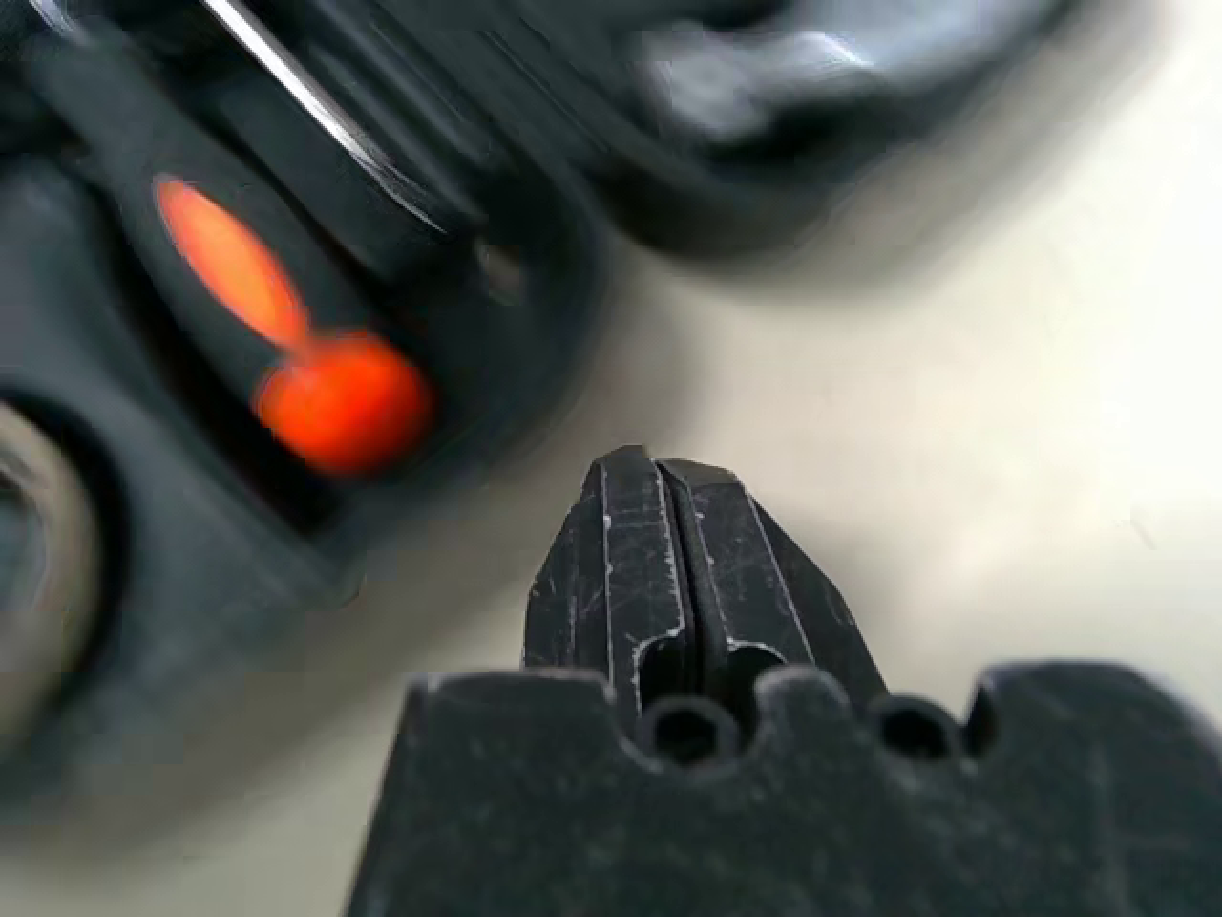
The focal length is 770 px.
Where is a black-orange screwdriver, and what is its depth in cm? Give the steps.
Location: (252, 287)
Opposite edges: (153, 279), (268, 187)
Size in pixels = √((268 - 153)² + (279 - 187)²) = 147 px
Physical size ≈ 2.3 cm
Depth = focal length · physical size / size in pixels = 770 · 2.3 / 147 = 12.0 cm
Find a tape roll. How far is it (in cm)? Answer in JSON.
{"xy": [52, 564], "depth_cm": 9.8}
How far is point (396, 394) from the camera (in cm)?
11.3
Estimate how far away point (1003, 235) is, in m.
0.136
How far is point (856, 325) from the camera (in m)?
0.131
